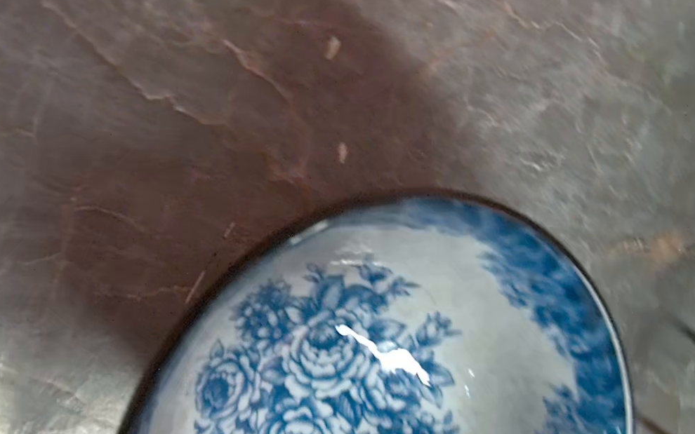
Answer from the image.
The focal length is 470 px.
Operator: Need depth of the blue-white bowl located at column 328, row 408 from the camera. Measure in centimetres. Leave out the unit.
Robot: 14.5
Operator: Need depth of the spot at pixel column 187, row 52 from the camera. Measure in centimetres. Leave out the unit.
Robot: 12.3
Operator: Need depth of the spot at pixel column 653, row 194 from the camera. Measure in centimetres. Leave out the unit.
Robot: 20.4
